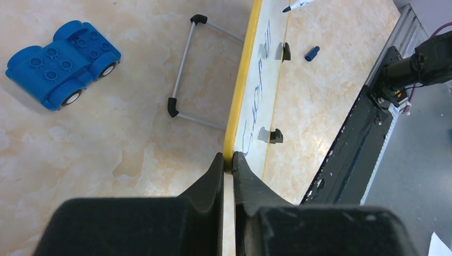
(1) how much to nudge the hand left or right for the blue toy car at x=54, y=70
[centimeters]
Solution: Left: 16.7cm.
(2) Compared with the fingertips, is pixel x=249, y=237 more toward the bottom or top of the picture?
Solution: Bottom.
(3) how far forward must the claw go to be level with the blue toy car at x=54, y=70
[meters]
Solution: Approximately 0.100m.
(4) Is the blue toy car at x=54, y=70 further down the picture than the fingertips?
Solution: No.
